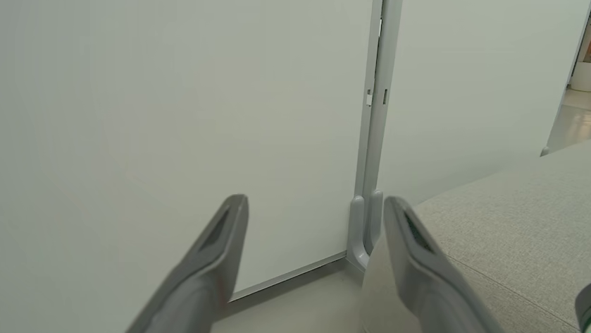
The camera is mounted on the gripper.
Operator: What's the camera depth reading for the surface at (376, 223)?
[A] 317.6cm
[B] 91.4cm
[C] 138.5cm
[D] 209.7cm
Robot: B
Operator: closer one? the surface at (537, 142) / the surface at (466, 155)
[A] the surface at (537, 142)
[B] the surface at (466, 155)
Robot: B
Operator: Is the distance from the camera to the surface at (177, 10) greater than the distance to the surface at (537, 117)?
[A] No
[B] Yes
Robot: A
